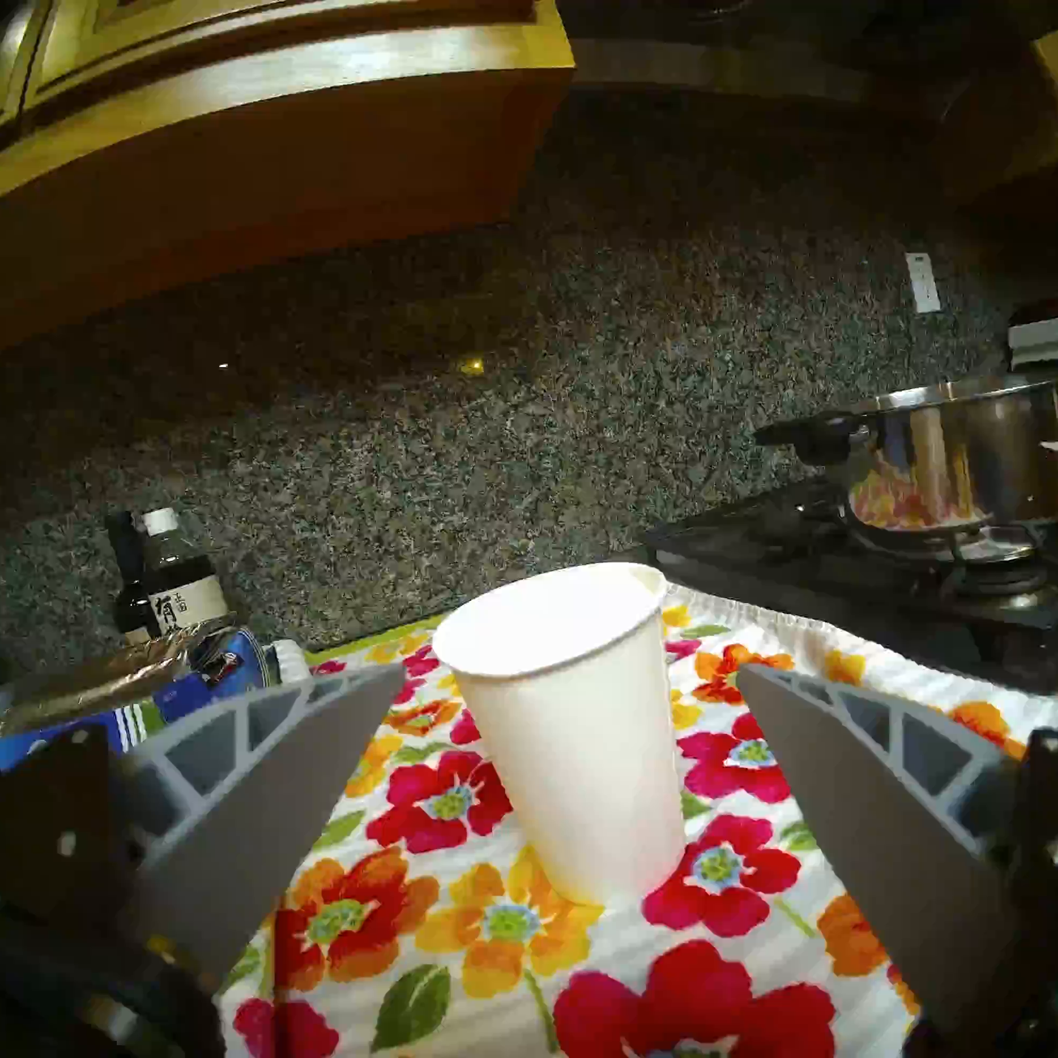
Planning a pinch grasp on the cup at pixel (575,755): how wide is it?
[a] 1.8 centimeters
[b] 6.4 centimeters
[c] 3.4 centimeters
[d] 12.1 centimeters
[b] 6.4 centimeters

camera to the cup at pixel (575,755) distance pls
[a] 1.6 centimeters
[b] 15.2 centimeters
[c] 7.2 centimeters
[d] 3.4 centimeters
[b] 15.2 centimeters

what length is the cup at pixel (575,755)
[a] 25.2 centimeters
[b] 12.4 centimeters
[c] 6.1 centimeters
[b] 12.4 centimeters

